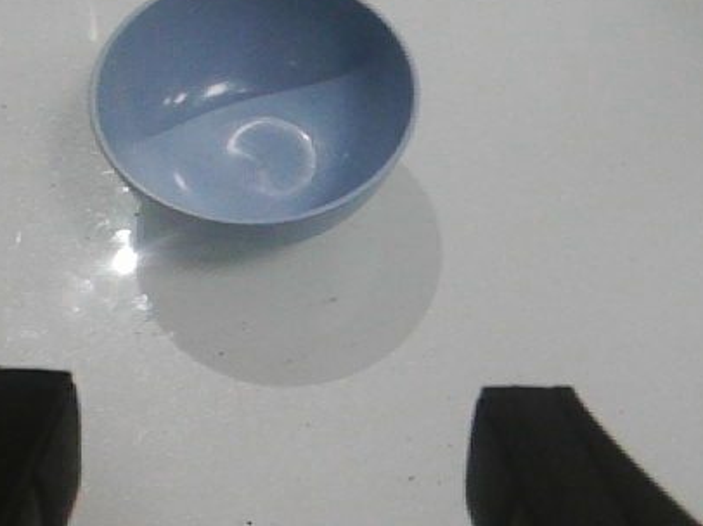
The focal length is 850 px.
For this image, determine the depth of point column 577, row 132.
16.4 in

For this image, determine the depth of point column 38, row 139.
15.6 in

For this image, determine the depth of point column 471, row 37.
17.6 in

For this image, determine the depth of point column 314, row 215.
12.5 in

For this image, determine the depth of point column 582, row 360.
14.0 in

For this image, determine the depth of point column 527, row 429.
4.0 in

